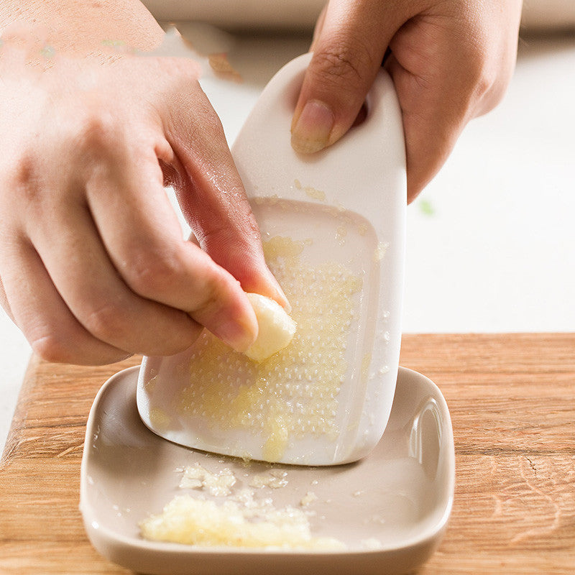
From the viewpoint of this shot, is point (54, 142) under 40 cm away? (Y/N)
Y
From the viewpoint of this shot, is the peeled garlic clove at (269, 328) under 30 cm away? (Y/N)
N
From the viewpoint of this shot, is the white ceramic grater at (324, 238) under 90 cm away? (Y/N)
Y
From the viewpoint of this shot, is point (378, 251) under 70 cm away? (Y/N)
Y
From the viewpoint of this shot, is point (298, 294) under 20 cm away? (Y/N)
N
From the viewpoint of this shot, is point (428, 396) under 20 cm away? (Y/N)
N
